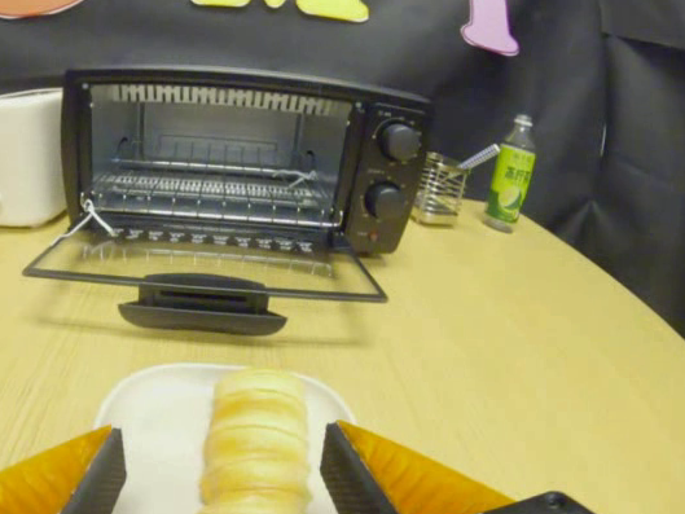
1. So how much further back is point (412, 49) than point (203, 56), then? Round it.
Relative to point (203, 56), point (412, 49) is further back by 10cm.
2. What is the distance between the camera and point (484, 496)? Round it.
Point (484, 496) has a depth from the camera of 9cm.
3. For this image, determine the depth of point (548, 189). Round it.
Looking through the camera, point (548, 189) is about 100cm away.
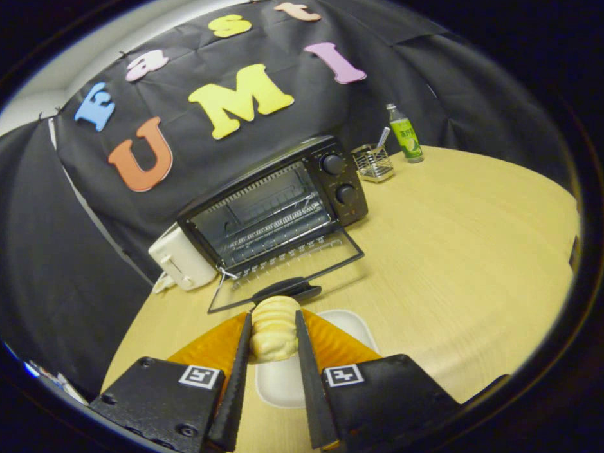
4. So how much further back is point (96, 269) than point (430, 170), then? Round it.
Relative to point (430, 170), point (96, 269) is further back by 8cm.
5. What is the distance between the camera and point (190, 175)? Round it.
Point (190, 175) has a depth from the camera of 71cm.
6. For this image, determine the depth of point (336, 260). Round it.
Looking through the camera, point (336, 260) is about 34cm away.
